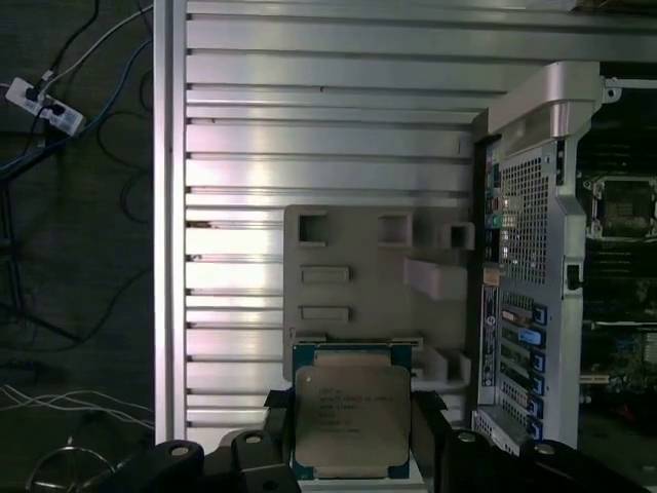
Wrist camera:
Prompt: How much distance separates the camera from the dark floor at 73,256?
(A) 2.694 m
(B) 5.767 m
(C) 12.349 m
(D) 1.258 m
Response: D

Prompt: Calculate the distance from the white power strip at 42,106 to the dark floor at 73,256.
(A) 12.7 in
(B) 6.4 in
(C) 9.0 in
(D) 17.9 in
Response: D

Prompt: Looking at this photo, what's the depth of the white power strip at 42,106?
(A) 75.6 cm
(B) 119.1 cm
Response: B

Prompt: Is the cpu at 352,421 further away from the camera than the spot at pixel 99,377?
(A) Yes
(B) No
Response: B

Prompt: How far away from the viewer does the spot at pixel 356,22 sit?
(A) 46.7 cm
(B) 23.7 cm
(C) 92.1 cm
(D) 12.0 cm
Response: A

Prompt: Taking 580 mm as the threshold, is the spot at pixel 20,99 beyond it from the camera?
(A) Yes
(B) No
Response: A

